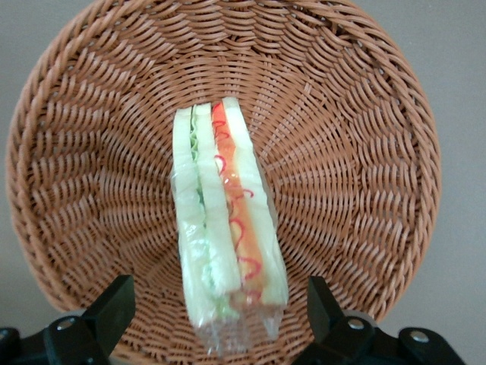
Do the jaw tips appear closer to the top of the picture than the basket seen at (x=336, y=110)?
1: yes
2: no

2: no

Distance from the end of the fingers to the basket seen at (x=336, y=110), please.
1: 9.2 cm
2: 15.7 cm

2: 15.7 cm

